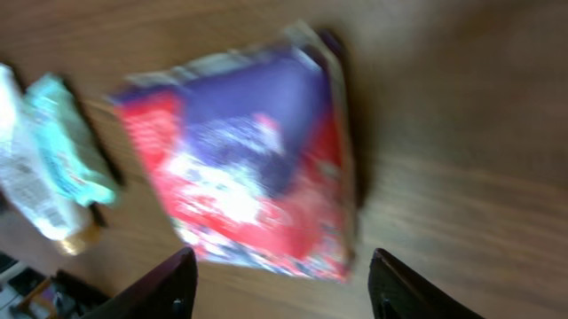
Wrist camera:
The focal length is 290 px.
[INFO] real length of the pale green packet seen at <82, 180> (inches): 5
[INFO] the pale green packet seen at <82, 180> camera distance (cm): 26
